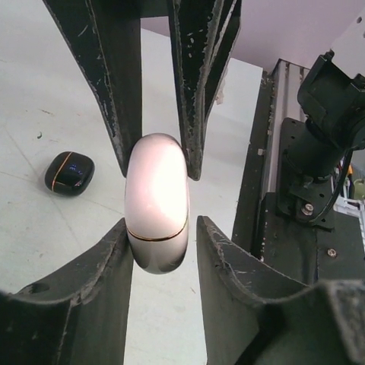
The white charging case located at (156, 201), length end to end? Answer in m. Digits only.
0.052
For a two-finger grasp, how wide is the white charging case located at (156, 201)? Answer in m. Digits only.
0.022
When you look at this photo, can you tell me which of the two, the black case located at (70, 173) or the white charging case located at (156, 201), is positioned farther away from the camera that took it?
black case
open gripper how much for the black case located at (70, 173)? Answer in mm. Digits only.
44
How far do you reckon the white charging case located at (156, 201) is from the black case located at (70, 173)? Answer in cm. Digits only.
24.9
